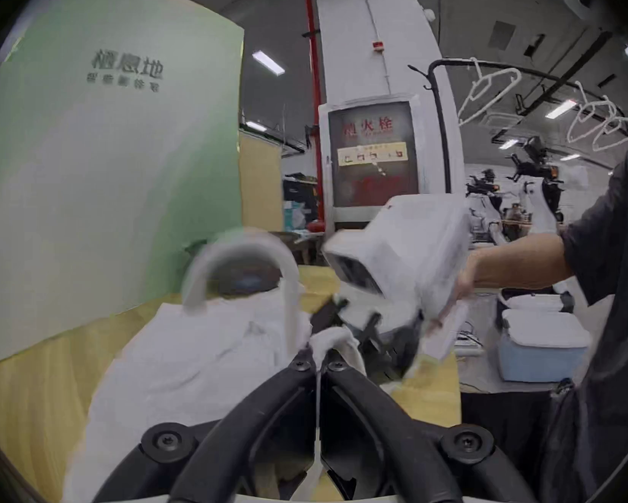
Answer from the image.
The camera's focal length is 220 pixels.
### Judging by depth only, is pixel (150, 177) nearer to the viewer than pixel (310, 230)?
yes

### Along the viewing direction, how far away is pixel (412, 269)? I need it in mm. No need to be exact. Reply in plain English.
It's roughly 140 mm from the lens.

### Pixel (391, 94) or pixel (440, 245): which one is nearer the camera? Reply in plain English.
The closer one is pixel (440, 245).

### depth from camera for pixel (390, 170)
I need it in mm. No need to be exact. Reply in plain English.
It's about 1217 mm away.

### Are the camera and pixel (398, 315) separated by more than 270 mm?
no

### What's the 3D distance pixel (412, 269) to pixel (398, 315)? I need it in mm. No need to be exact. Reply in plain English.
approx 33 mm

